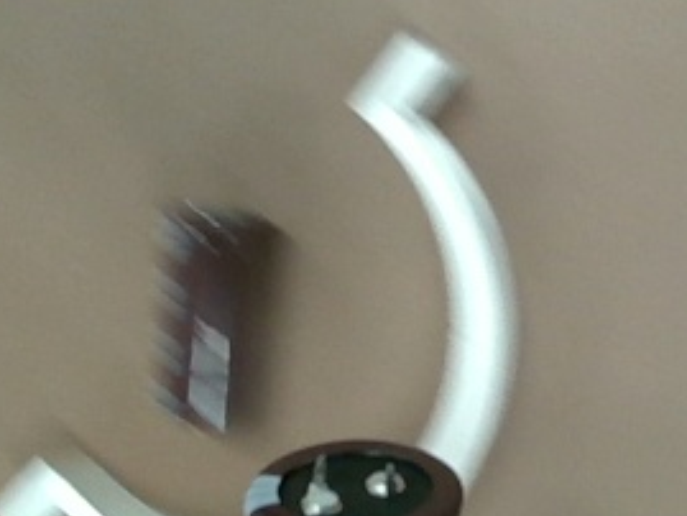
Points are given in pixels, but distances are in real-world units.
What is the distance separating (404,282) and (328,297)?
0.025 meters

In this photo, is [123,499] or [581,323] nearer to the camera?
[581,323]

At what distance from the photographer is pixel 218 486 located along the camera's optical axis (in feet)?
1.058

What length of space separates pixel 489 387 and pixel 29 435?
16.3 centimetres

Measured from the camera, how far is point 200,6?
0.309 meters

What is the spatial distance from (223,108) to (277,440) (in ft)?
0.345

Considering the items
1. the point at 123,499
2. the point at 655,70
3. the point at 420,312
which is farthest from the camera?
the point at 123,499

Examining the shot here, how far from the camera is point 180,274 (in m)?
0.292

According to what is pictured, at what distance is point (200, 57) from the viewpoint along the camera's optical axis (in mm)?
311

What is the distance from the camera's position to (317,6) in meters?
0.298

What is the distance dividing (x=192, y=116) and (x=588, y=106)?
122 mm

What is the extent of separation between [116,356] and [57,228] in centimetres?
4.6

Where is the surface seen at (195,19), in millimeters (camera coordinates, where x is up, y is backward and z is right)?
(74, -310, -45)

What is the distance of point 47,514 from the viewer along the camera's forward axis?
322mm

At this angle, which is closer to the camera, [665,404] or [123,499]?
[665,404]

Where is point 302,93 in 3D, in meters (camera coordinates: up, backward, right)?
(0.050, -0.302, -0.012)

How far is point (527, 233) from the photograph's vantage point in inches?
11.22

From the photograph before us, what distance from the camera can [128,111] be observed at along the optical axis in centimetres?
32.0

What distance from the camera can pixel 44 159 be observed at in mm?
330

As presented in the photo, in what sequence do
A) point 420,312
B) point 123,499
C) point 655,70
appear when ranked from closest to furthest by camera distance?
point 655,70 → point 420,312 → point 123,499

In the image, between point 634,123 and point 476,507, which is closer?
point 634,123

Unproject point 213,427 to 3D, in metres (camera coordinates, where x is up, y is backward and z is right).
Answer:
(-0.050, -0.298, -0.038)
